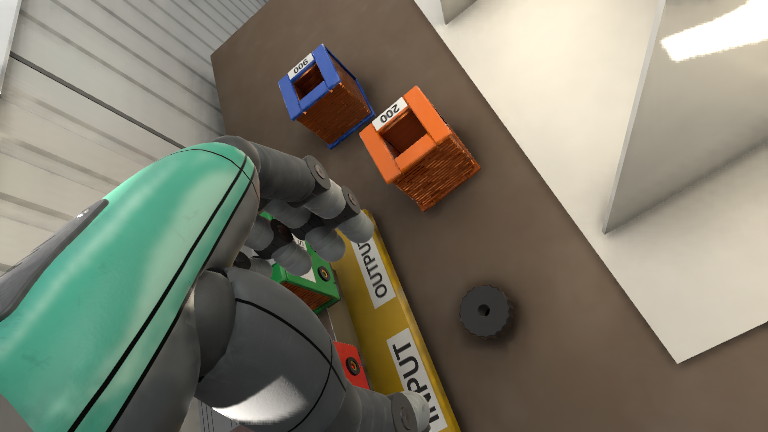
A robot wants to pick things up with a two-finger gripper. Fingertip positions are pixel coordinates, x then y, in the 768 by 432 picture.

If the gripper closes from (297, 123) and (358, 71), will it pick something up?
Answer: Yes

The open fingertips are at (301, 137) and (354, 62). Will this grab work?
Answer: Yes

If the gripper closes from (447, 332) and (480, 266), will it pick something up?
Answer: No

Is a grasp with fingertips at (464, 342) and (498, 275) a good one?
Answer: Yes

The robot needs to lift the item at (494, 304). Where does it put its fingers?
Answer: [[472, 351], [508, 276]]

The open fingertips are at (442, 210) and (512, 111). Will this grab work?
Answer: No

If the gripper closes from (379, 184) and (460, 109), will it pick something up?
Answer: Yes

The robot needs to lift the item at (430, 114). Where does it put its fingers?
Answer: [[381, 182], [461, 117]]

